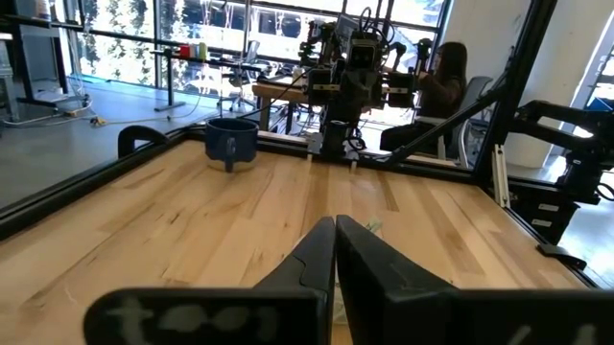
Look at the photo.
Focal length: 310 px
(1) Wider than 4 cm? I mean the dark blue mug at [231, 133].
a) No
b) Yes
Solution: b
